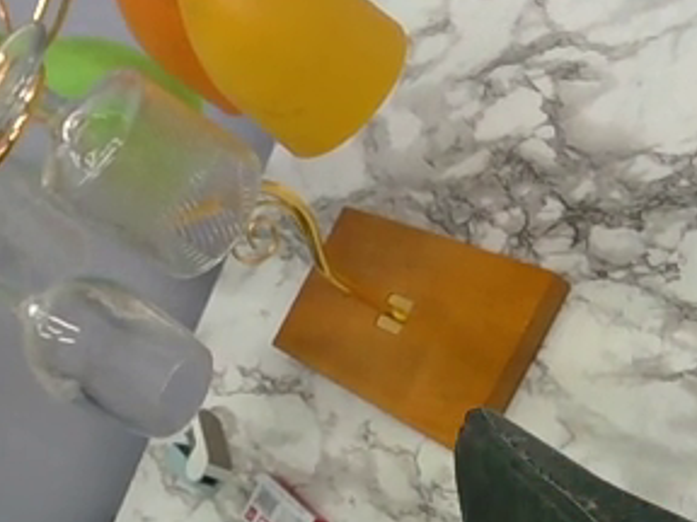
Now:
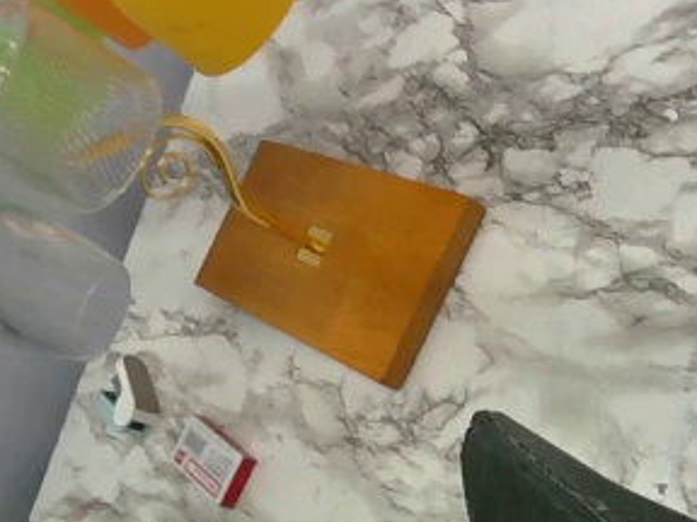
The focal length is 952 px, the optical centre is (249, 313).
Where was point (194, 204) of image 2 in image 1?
[275, 263]
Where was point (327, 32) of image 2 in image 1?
[415, 103]
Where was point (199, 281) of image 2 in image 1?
[277, 342]
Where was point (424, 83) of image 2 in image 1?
[511, 157]
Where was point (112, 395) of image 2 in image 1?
[185, 448]
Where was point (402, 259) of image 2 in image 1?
[485, 331]
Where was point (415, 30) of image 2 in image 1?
[502, 104]
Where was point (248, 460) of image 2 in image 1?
out of view
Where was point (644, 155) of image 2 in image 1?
out of view
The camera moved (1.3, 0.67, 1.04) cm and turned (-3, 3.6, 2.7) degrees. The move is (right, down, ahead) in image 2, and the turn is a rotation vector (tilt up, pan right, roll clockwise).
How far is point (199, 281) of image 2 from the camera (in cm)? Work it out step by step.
Same point in image 1: (277, 342)
Lens distortion: small
Without the rotation = (277, 342) rotated by (3, -3.6, -2.7) degrees = (217, 292)
Parallax in x = 217 - 199 = 18 px
Pixels from centre = 217 - 249 = -32 px
Depth = (focal length * move right - pixels from centre * move ahead) / parallax = (952 * 1.3 - (-32) * 1.04) / 18 = (1237.6 - (-33.28)) / 18 = 1270.88 / 18 = 70.6 cm
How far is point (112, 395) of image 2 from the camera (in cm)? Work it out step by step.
Same point in image 1: (185, 448)
Lens distortion: small
Without the rotation = (185, 448) rotated by (3, -3.6, -2.7) degrees = (130, 402)
Parallax in x = 130 - 112 = 18 px
Pixels from centre = 130 - 249 = -119 px
Depth = (focal length * move right - pixels from centre * move ahead) / parallax = (952 * 1.3 - (-119) * 1.04) / 18 = (1237.6 - (-123.76)) / 18 = 1361.36 / 18 = 75.6 cm
